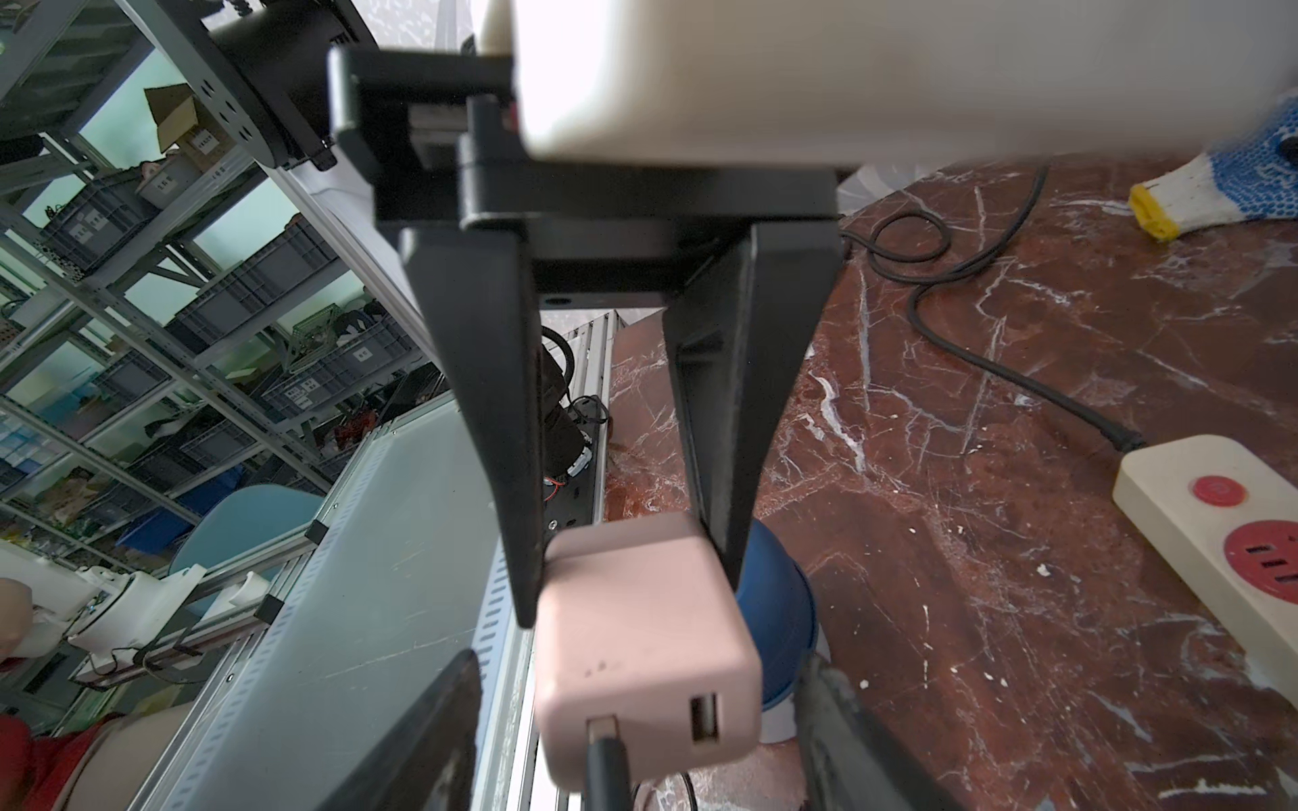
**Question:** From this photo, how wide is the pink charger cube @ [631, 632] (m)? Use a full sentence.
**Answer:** The real-world width of the pink charger cube @ [631, 632] is close to 0.039 m.

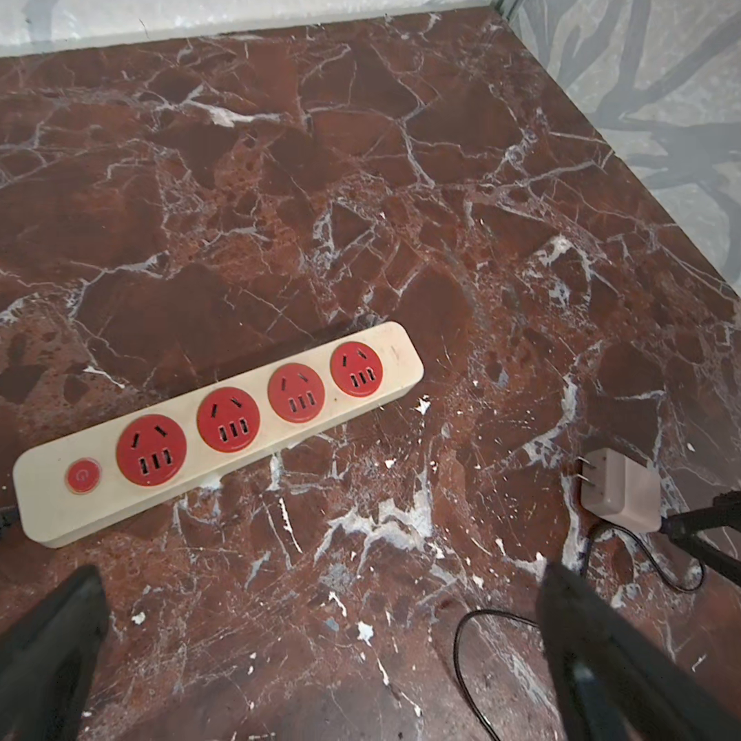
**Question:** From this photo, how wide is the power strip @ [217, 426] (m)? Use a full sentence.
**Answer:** The real-world width of the power strip @ [217, 426] is close to 0.049 m.

